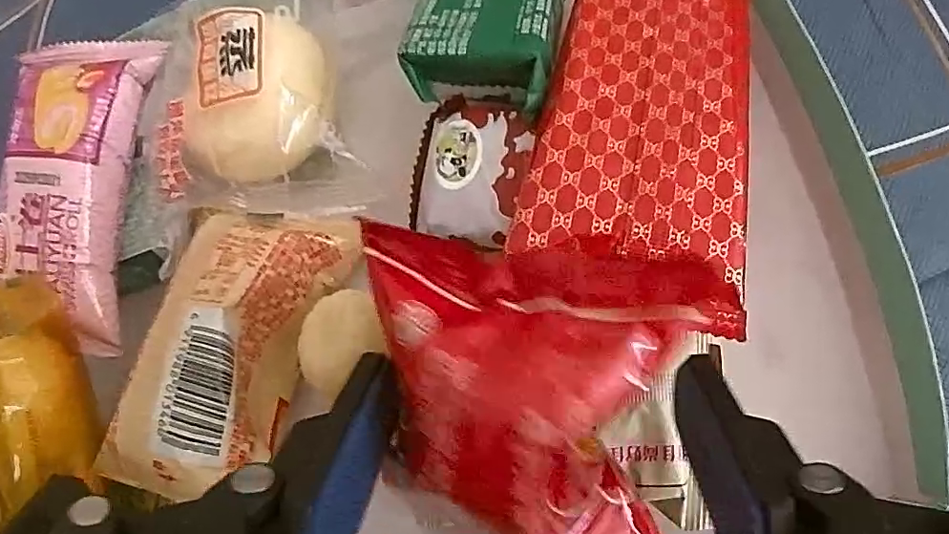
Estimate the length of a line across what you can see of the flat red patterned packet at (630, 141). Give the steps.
True size ~ 5.4 cm
Endpoints: (540, 133), (748, 153)
Size in pixels = sqrt((748 - 540)**2 + (153 - 133)**2) = 209 px
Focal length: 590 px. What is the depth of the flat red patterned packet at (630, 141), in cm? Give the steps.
Depth = focal length * true size / size in pixels = 590 * 5.4 / 209 = 15.2 cm
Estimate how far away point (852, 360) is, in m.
0.15
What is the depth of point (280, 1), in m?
0.17
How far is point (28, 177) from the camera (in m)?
0.13
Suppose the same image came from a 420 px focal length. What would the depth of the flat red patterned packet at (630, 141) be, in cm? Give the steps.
Depth = focal length * true size / size in pixels = 420 * 5.4 / 209 = 10.9 cm
